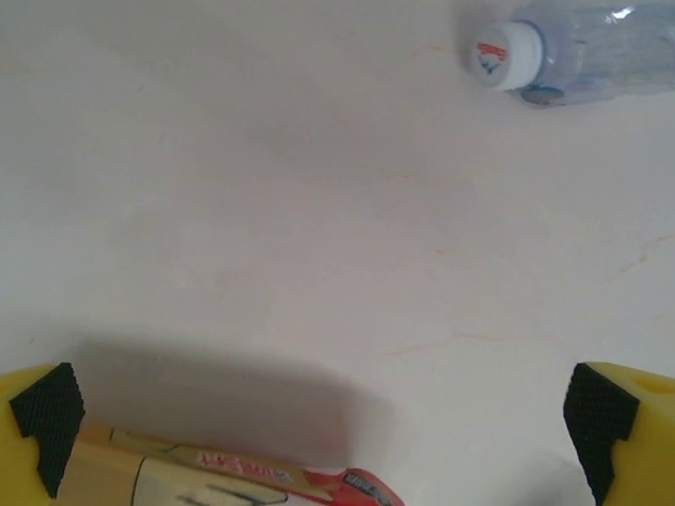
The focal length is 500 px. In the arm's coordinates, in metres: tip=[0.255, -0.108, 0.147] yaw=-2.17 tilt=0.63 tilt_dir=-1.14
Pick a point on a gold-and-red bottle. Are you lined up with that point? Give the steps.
Gold-and-red bottle: pixel (186, 470)
Spot straight below the gripper: (214, 309)
Gap right in the image: about -0.016 m
Gap up in the image: about -0.047 m
Image right, in the arm's axes = (cos(yaw), sin(yaw)) = (cos(-2.17), sin(-2.17)) = (-0.564, -0.826)
Image up, in the arm's axes = (-sin(yaw), cos(yaw)) = (0.826, -0.564)
Move = gap right * image right + gap up * image up = -0.016 * (-0.564, -0.826) + (-0.047) * (0.826, -0.564) = (-0.030, 0.040) m
Goal = tip + move = (0.255, -0.108) + (-0.030, 0.040) = (0.225, -0.068) m
Length of the move = sqrt((-0.030)^2 + 0.040^2) = 0.050 m
Lined up (within 0.02 m)? 0.050 >= 0.02, so no
